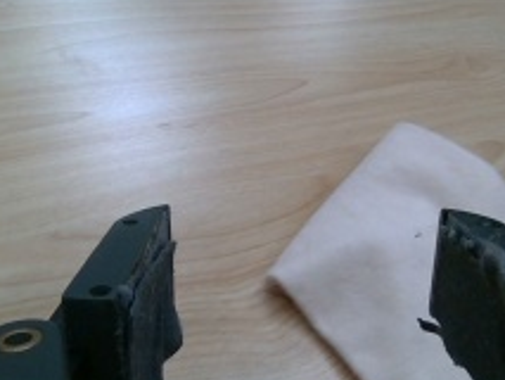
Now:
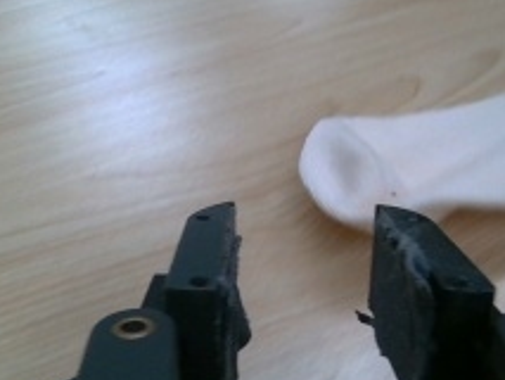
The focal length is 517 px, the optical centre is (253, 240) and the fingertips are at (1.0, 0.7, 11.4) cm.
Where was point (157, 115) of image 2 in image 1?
[136, 171]
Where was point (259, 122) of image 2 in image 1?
[245, 193]
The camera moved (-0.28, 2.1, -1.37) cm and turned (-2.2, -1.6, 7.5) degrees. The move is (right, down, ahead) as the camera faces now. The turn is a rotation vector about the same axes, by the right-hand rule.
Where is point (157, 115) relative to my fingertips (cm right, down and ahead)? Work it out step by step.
In image 1: (136, 171)
Lens distortion: small
Without the rotation = (136, 171) rotated by (2.2, 1.6, -7.5) degrees = (141, 166)
Shift in y = 166 − 115 = 51 px
Pixels from centre = 166 − 240 = -74 px
Depth = (focal length × move down − pixels from centre × move ahead) / shift = (517 × 2.1 − (-74) × (-1.37)) / 51 = (1085.7 − 101.38) / 51 = 984.32 / 51 = 19.3 cm
Right of the camera = (x − centre x) × depth / focal length = (157 − 253) × 19.3 / 517 = -3.6 cm
Down from the camera = (y − centre y) × depth / focal length = (115 − 240) × 19.3 / 517 = -4.7 cm
From the fingertips = (right, down, depth) − fingertips = (-3.6, -4.7, 19.3) − (1.0, 0.7, 11.4) = (-4.6, -5.4, 7.9) cm
Would closing now pinch that exact spot? no
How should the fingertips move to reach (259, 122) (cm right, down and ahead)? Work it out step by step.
In image 1: (245, 193)
Lens distortion: small
Without the rotation = (245, 193) rotated by (2.2, 1.6, -7.5) degrees = (252, 173)
Shift in y = 173 − 122 = 51 px
Pixels from centre = 173 − 240 = -67 px
Depth = (focal length × move down − pixels from centre × move ahead) / shift = (517 × 2.1 − (-67) × (-1.37)) / 51 = (1085.7 − 91.79) / 51 = 993.91 / 51 = 19.5 cm
Right of the camera = (x − centre x) × depth / focal length = (259 − 253) × 19.5 / 517 = 0.2 cm
Down from the camera = (y − centre y) × depth / focal length = (122 − 240) × 19.5 / 517 = -4.5 cm
From the fingertips = (right, down, depth) − fingertips = (0.2, -4.5, 19.5) − (1.0, 0.7, 11.4) = (-0.8, -5.2, 8.1) cm
Would closing now pinch that exact spot? no
